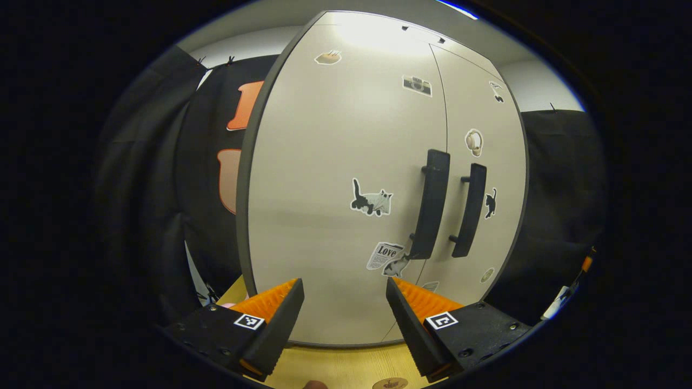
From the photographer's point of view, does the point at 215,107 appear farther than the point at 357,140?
Yes

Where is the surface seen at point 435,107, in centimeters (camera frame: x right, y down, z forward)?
(13.5, -15.2, 19.8)

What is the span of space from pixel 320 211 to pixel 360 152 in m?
0.092

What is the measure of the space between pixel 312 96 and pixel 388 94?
0.103 m

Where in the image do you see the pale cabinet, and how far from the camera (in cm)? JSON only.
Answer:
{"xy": [346, 162], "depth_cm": 19.7}

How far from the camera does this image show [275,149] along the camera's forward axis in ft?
0.614

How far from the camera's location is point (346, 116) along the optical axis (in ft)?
0.622

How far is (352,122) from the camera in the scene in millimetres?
191

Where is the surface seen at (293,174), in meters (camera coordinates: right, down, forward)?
(-0.059, -0.031, 0.194)

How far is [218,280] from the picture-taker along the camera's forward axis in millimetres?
655

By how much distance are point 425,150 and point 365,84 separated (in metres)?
0.132

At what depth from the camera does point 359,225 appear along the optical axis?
211 mm

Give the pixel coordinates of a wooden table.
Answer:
(346, 367)

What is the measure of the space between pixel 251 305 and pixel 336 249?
14.2cm

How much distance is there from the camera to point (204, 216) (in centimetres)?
61.5

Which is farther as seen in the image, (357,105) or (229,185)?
(229,185)

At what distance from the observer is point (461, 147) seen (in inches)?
8.32

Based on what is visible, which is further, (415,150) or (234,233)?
(234,233)

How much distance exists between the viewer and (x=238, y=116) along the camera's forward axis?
584 millimetres
